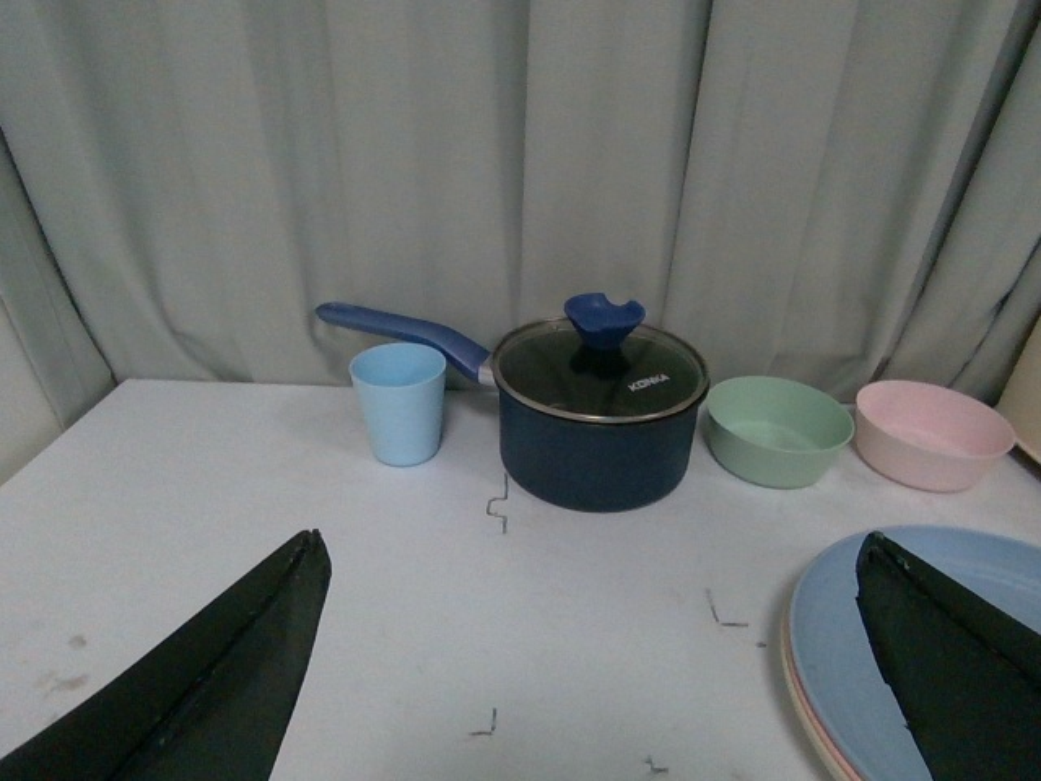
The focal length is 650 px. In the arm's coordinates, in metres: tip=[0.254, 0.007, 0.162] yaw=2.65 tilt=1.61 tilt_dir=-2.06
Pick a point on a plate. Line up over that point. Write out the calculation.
Plate: at (978, 565)
Spot straight below the gripper: below the picture
Offset right in the picture ≈ 0.302 m
Offset up in the picture ≈ 0.245 m
Picture right, in the arm's axes = (cos(yaw), sin(yaw)) = (cos(2.65), sin(2.65)) = (-0.882, 0.472)
Picture up, in the arm's axes = (-sin(yaw), cos(yaw)) = (-0.472, -0.882)
Move = offset right · picture right + offset up · picture up = 0.302 · (-0.882, 0.472) + 0.245 · (-0.472, -0.882) = (-0.382, -0.074) m
Goal = tip + move = (0.254, 0.007) + (-0.382, -0.074) = (-0.128, -0.067) m
Length of the move = √((-0.382)² + (-0.074)²) = 0.389 m
Lined up before moving (within 0.02 m)? 0.389 ≥ 0.02, so no
